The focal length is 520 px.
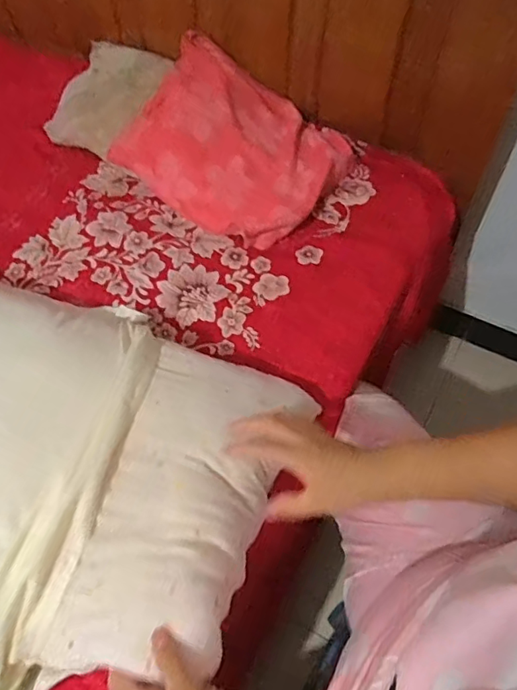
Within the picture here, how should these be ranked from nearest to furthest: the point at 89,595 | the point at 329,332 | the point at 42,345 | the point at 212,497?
the point at 89,595
the point at 212,497
the point at 42,345
the point at 329,332

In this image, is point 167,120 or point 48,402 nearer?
point 48,402

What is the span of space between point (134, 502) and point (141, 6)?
919mm

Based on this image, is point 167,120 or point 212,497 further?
point 167,120

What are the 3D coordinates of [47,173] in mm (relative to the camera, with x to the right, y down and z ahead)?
(-388, -315, 977)

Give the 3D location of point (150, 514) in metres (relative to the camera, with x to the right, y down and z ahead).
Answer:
(-0.103, 0.163, 0.498)

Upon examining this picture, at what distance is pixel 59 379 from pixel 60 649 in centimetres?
26.3

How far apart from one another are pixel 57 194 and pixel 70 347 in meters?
0.461

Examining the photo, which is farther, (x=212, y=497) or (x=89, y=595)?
(x=212, y=497)

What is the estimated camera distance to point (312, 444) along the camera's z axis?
1.647 feet

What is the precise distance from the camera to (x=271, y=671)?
93.7 centimetres

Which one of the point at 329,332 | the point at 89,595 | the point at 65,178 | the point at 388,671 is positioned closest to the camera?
the point at 388,671

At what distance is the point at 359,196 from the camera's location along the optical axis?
89.0cm

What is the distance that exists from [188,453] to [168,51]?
85.2cm

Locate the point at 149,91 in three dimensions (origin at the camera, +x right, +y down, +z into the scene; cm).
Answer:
(-19.3, -45.2, 94.5)

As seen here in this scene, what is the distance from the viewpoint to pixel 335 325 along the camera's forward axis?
78.3 centimetres

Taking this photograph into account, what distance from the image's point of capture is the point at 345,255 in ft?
2.779

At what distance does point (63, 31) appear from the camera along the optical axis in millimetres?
1118

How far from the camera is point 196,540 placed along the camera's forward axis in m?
0.498

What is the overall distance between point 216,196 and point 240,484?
1.663 feet

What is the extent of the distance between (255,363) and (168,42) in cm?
68.7

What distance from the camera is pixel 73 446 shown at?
53.2 cm

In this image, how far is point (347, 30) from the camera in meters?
0.905
